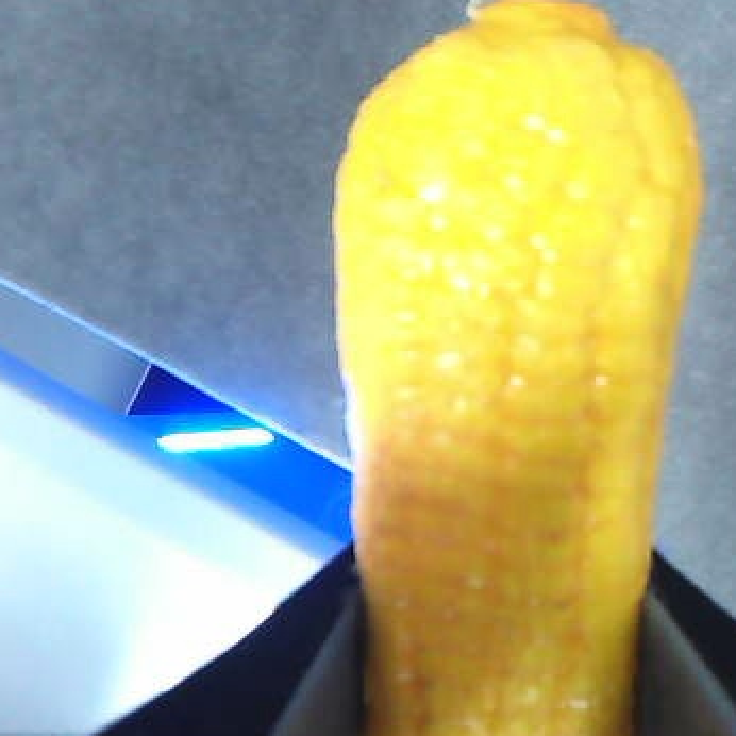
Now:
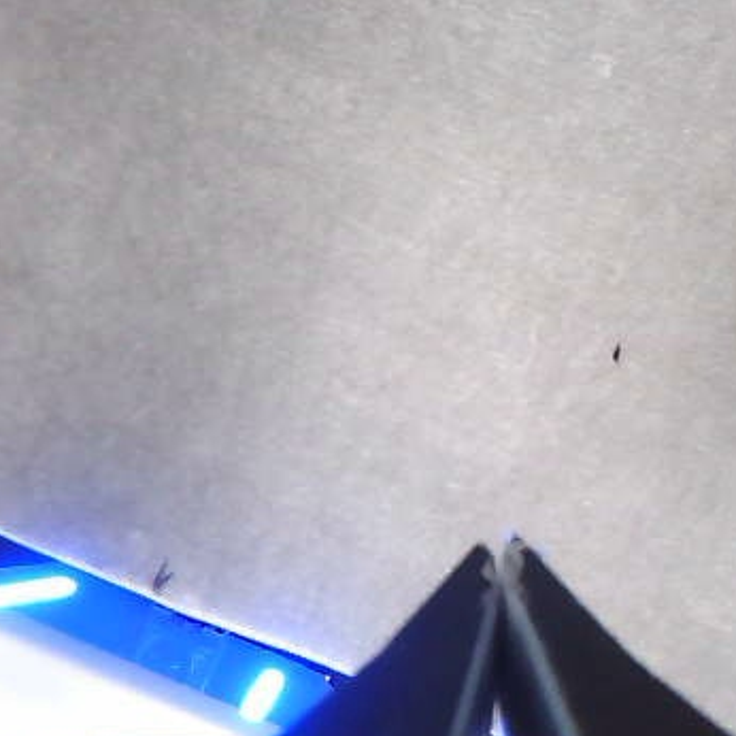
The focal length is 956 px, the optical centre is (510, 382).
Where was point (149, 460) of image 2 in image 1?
hidden
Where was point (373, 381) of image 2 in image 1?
hidden
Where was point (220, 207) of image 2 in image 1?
[444, 20]
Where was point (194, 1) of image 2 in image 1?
out of view
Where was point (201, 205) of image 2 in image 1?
[422, 17]
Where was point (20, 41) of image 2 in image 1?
out of view
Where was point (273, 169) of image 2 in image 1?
out of view
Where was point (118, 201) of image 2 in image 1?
[329, 11]
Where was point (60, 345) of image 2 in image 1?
[262, 181]
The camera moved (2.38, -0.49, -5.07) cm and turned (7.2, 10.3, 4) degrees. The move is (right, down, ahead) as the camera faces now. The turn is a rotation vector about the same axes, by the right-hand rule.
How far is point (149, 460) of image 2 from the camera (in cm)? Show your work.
Same point in image 1: hidden, so can't triangulate
Depth ≈ 31.2 cm
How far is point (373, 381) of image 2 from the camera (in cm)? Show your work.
Same point in image 1: hidden, so can't triangulate
Depth ≈ 31.7 cm
